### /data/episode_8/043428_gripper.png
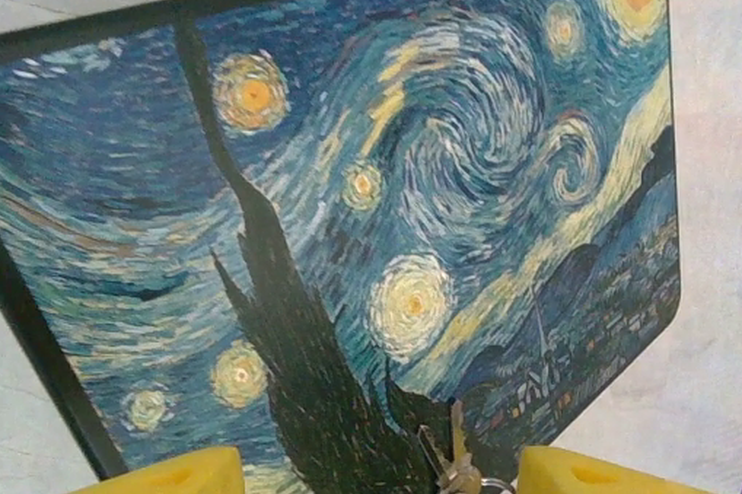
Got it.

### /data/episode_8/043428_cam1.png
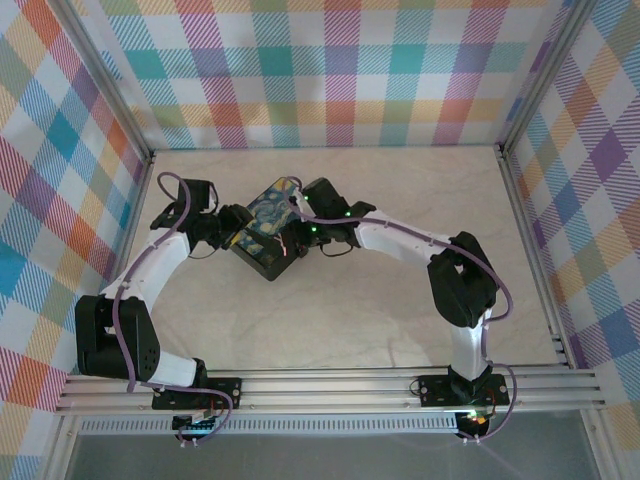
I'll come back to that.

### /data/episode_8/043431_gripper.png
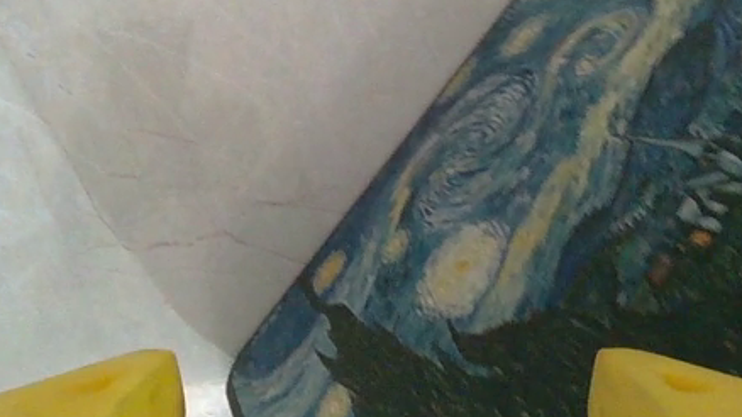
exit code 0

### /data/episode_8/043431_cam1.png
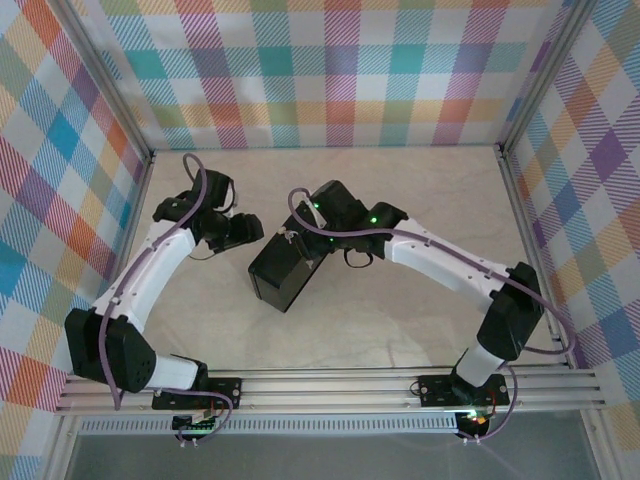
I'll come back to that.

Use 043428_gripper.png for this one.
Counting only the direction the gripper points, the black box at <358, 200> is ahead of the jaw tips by 72mm.
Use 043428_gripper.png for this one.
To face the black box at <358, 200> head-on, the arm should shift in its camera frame up.
